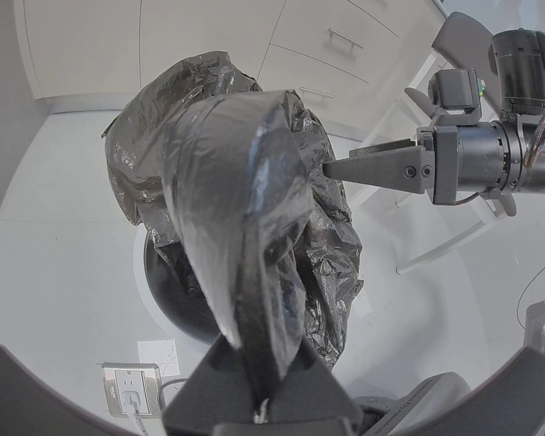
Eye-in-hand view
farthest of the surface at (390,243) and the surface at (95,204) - The surface at (390,243).
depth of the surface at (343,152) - 902 millimetres.
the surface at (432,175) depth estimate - 95 millimetres.
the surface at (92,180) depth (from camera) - 390 millimetres.
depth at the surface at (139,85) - 434 millimetres.
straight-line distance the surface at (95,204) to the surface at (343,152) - 1009 millimetres.
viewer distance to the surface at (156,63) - 397 millimetres.
